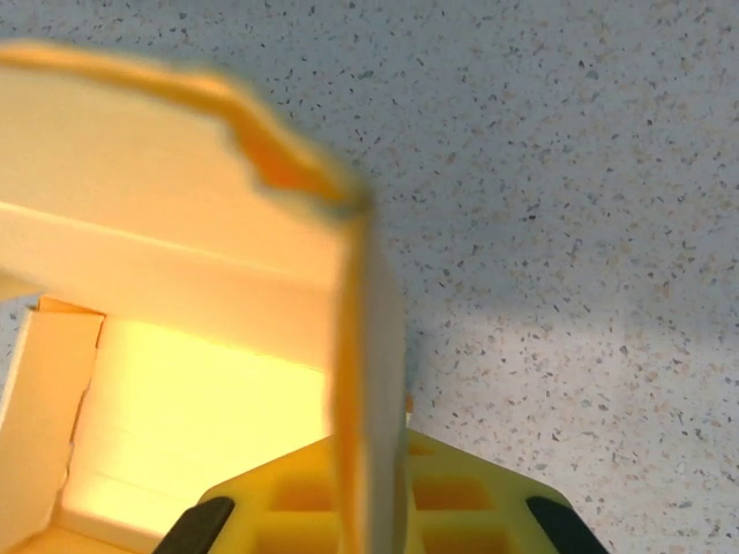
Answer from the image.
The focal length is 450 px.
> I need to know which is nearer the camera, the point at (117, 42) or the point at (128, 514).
point at (128, 514)
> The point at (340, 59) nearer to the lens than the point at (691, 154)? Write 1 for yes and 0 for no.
0
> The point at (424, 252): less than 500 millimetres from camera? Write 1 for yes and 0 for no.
1
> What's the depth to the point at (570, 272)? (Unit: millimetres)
188
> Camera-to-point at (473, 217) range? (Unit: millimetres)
198
